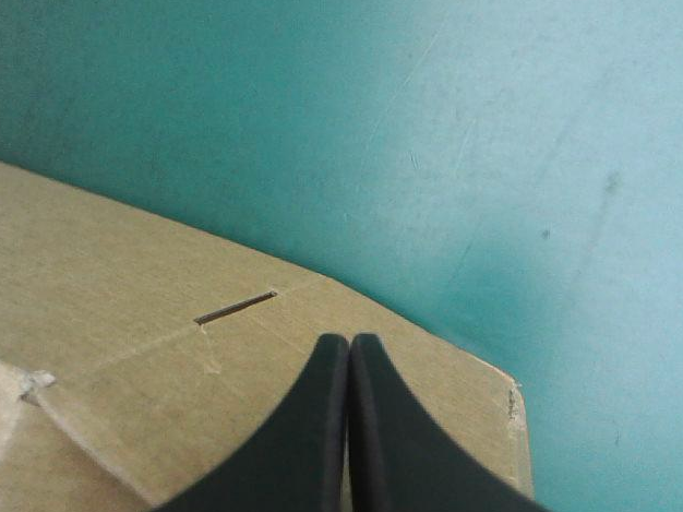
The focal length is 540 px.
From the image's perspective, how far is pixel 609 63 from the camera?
0.249m

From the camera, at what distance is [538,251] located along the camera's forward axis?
10.35 inches

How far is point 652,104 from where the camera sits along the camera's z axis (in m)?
0.245

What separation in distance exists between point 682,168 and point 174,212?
262mm

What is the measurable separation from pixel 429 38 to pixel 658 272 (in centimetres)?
15.6

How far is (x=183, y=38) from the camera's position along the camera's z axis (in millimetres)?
308

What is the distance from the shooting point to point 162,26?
1.019 feet

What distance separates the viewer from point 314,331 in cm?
21.8

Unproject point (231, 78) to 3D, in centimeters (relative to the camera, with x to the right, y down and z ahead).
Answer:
(-6.2, -10.1, 30.2)

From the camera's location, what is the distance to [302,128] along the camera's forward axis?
11.51 inches

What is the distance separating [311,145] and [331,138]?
0.039 ft

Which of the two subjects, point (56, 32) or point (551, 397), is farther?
point (56, 32)

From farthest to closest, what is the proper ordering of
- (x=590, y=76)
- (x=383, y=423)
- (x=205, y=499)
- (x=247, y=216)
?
(x=247, y=216)
(x=590, y=76)
(x=383, y=423)
(x=205, y=499)

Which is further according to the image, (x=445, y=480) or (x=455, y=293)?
(x=455, y=293)

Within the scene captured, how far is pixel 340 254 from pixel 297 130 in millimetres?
73

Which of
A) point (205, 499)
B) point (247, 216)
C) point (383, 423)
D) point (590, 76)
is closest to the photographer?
point (205, 499)

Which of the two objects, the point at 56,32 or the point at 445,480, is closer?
the point at 445,480

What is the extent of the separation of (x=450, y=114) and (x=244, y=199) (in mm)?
121

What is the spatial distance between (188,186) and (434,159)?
5.60 inches

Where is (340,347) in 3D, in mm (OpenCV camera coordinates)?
(0, 19, 110)

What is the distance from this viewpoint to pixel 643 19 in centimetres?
24.3

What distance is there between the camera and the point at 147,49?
1.031 ft

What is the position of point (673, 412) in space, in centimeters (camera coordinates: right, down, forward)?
(15.1, 7.1, 25.1)
